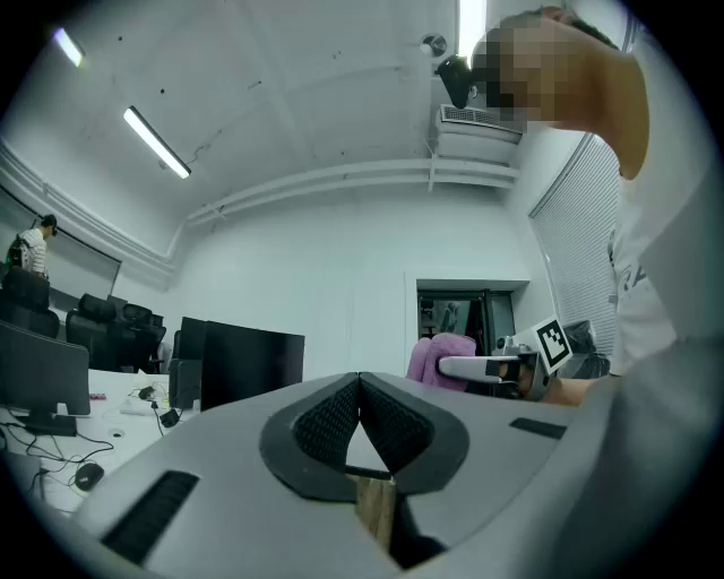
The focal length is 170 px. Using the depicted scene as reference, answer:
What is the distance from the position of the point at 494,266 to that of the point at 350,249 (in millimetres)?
1518

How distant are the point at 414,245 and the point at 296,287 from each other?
1.31 metres

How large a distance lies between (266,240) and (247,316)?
103.5cm

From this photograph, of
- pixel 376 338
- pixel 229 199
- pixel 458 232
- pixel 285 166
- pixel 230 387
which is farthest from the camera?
pixel 285 166

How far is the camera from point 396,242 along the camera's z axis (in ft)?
5.64

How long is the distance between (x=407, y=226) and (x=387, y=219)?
245 mm

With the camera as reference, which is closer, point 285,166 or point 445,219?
point 445,219

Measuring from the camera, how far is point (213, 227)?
257.3cm

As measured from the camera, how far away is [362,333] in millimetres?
1497

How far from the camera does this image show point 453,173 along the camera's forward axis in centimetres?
157.7

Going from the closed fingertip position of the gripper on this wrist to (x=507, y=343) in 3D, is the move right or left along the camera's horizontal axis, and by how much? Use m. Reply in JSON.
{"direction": "right", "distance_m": 0.217}

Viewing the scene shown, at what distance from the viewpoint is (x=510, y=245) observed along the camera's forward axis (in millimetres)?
1488

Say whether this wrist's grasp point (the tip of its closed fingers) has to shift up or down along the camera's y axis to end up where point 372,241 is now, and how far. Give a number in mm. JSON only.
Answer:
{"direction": "up", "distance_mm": 570}

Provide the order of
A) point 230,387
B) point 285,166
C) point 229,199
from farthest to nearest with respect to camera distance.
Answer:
point 285,166
point 229,199
point 230,387

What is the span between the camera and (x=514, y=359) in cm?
16.4

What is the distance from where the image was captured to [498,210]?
1648 mm

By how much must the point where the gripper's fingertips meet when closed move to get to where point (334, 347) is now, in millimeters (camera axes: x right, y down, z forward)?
(-245, 478, 1402)

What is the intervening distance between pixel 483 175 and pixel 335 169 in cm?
168.9

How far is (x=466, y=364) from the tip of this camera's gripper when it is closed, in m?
0.15

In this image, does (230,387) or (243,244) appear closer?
(230,387)

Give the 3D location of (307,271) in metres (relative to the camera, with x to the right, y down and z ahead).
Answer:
(-0.578, -0.196, 1.813)

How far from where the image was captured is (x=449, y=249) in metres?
1.60

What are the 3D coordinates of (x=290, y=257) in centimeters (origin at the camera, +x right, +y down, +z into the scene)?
(-83.1, -38.9, 192.8)

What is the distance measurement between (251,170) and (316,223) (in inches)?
60.53

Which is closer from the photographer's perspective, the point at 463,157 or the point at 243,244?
the point at 463,157

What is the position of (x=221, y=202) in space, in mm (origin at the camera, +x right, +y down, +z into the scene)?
(-2016, -1266, 1918)

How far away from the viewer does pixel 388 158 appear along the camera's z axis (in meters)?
1.97
